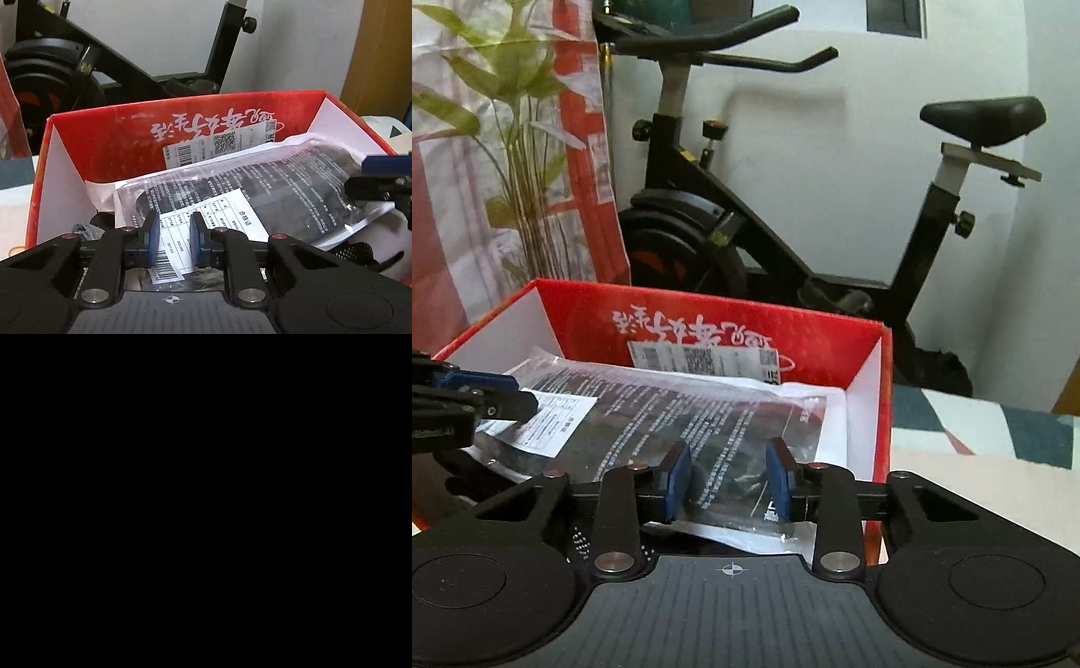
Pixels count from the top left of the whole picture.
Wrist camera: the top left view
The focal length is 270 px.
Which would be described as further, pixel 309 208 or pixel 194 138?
pixel 194 138

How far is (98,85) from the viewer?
0.729 metres

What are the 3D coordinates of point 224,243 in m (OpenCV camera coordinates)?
(0.008, 0.030, 0.100)

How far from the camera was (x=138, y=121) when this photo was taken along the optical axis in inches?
9.21

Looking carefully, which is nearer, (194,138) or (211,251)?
(211,251)

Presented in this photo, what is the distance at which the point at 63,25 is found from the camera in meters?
0.564

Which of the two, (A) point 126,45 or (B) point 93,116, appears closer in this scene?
(B) point 93,116

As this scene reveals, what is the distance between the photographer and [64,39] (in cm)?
59.3

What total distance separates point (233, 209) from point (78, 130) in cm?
15.2

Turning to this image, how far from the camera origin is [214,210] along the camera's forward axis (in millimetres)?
170

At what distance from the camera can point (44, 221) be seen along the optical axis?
14.0cm

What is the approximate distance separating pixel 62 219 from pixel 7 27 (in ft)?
2.502

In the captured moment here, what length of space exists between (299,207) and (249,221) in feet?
0.129

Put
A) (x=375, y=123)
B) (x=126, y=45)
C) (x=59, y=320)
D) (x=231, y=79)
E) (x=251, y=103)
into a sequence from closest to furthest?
(x=59, y=320)
(x=251, y=103)
(x=375, y=123)
(x=126, y=45)
(x=231, y=79)

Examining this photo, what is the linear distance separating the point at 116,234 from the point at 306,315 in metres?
0.073

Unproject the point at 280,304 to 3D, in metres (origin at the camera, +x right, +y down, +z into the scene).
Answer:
(0.019, 0.034, 0.058)

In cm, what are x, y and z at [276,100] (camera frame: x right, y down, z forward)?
(7.6, -7.0, 27.1)

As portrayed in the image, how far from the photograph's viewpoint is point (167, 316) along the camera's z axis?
54mm

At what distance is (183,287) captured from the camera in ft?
0.450

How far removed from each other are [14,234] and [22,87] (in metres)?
0.574

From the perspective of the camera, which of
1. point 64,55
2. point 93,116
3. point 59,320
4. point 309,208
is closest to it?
point 59,320

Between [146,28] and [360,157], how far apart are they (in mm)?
906

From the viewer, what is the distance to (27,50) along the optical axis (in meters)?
0.549
